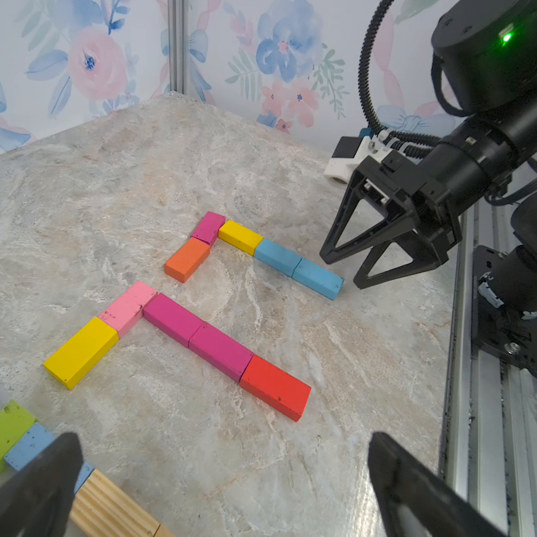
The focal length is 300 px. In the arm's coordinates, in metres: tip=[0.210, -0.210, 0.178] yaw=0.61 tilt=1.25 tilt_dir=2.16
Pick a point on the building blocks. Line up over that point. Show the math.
Building blocks: pixel (220, 347)
Spot straight below the gripper: (206, 524)
Gap right in the picture ~ 0.006 m
Gap up in the picture ~ 0.126 m
Picture right, in the arm's axes = (cos(yaw), sin(yaw)) = (cos(0.61), sin(0.61)) = (0.820, 0.573)
Picture up, in the arm's axes = (-sin(yaw), cos(yaw)) = (-0.573, 0.820)
Move = gap right * picture right + gap up * picture up = 0.006 * (0.820, 0.573) + 0.126 * (-0.573, 0.820) = (-0.067, 0.107) m
Goal = tip + move = (0.210, -0.210) + (-0.067, 0.107) = (0.143, -0.103) m
Distance to move = sqrt((-0.067)**2 + 0.107**2) = 0.126 m
Lined up before moving (within 0.02 m)? 0.126 >= 0.02, so no
